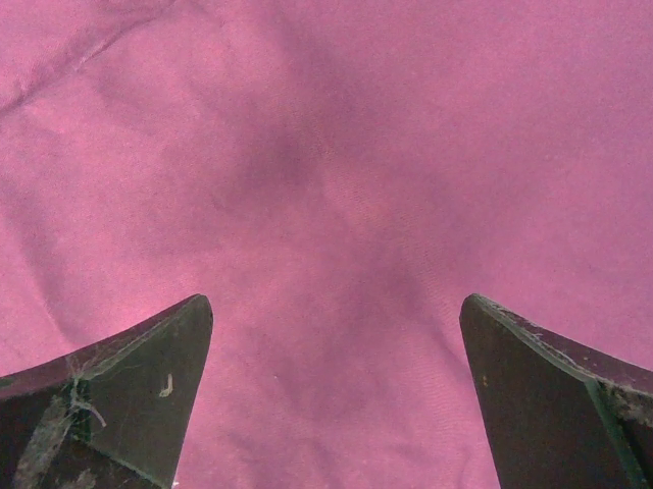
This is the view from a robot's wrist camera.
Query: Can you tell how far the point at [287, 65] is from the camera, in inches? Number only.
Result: 9.2
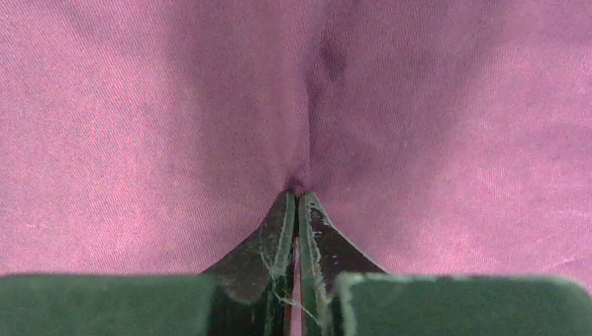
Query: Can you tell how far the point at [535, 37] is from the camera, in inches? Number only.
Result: 5.7
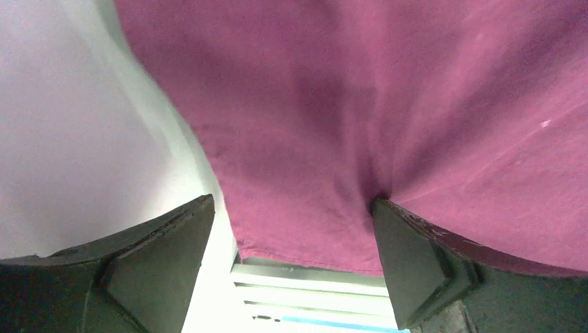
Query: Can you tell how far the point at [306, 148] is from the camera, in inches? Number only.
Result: 5.6
